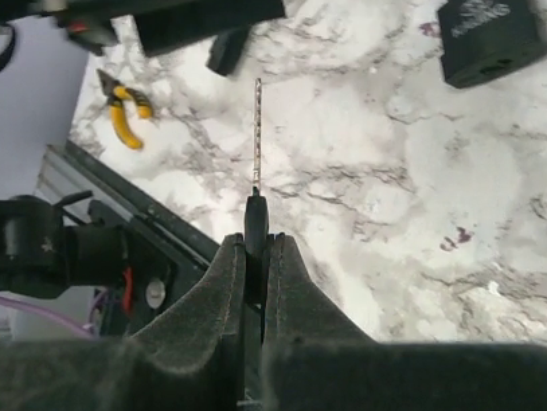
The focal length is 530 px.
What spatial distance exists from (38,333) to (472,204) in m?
0.646

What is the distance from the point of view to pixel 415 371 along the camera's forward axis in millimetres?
32

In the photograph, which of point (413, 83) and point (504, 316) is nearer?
point (504, 316)

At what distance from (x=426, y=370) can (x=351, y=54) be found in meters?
0.371

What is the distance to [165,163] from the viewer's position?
549 millimetres

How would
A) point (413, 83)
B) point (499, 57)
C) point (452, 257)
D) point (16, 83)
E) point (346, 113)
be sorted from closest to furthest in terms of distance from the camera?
1. point (499, 57)
2. point (452, 257)
3. point (413, 83)
4. point (346, 113)
5. point (16, 83)

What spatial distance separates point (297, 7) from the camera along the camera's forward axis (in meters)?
0.424

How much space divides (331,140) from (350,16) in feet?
0.306

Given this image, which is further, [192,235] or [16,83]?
[16,83]

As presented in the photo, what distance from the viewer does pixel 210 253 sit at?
0.483 metres

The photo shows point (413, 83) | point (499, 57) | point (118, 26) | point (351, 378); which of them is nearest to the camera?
point (351, 378)

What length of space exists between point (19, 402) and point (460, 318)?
305mm

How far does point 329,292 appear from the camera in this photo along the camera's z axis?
378mm

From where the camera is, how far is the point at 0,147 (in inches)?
29.35

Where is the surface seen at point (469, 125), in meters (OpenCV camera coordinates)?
(0.117, -0.048, 0.309)

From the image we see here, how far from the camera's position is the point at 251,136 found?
1.484 feet

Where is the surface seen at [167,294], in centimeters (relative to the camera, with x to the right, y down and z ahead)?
(-10.3, 8.6, 52.1)

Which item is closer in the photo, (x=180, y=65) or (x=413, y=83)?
(x=413, y=83)

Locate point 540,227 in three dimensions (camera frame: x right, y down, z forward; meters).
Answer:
(0.142, 0.012, 0.276)

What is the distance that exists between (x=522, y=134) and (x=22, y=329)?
2.431ft

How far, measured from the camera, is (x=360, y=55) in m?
0.373

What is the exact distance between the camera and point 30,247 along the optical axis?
0.479 meters

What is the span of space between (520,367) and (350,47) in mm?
373
